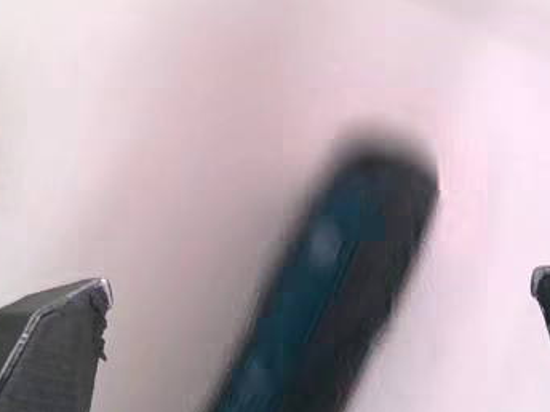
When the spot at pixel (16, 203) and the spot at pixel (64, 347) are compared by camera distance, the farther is the spot at pixel (16, 203).
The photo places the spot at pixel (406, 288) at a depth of 16.9 cm.
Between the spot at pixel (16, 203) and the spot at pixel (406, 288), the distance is 11.8 cm.
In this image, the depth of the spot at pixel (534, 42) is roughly 20.2 cm.
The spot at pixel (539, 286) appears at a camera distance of 10.3 cm.
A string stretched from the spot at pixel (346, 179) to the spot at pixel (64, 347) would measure 9.7 cm.
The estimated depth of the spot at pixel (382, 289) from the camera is 15.6 cm.
